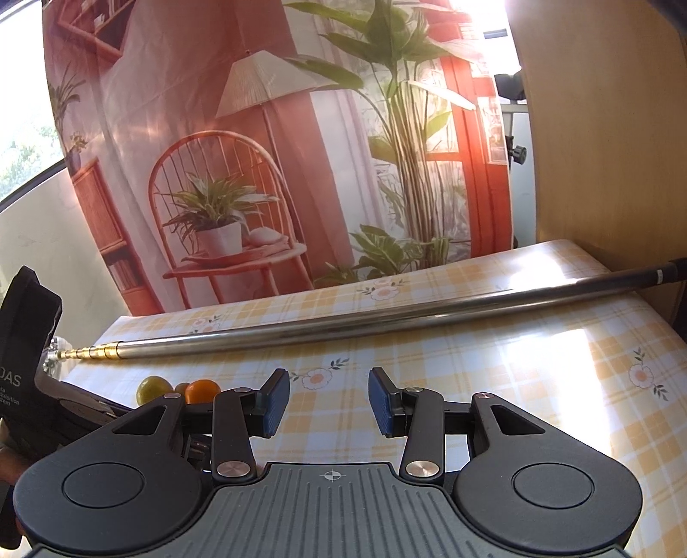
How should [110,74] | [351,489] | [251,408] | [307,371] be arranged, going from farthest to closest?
[110,74] → [307,371] → [251,408] → [351,489]

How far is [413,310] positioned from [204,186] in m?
0.63

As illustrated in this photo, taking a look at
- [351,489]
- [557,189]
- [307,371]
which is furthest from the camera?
[557,189]

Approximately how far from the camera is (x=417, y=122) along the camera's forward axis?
564 millimetres

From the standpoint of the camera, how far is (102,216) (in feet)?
2.68

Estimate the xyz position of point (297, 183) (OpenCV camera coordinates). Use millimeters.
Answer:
(-73, -266, 695)

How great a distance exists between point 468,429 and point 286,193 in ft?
2.31

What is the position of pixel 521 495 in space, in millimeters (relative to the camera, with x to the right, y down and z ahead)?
(35, 36, 43)

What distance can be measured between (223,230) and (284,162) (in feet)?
0.80

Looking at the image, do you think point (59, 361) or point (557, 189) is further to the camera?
point (59, 361)

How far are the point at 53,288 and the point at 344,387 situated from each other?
1.39 metres

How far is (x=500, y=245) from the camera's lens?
0.66 m

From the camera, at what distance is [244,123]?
625 millimetres

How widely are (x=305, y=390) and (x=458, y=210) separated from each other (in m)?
0.53

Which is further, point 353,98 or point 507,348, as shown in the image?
point 353,98

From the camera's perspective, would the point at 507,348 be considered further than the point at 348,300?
No

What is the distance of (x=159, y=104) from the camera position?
0.61 meters

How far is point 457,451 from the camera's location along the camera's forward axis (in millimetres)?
204

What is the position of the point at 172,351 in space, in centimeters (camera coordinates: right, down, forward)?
(-22.5, 7.3, 41.6)

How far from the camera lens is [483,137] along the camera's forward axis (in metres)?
0.55

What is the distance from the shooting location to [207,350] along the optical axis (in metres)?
0.40

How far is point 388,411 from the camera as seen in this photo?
9.9 cm

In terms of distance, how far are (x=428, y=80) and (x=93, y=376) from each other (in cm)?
82.9
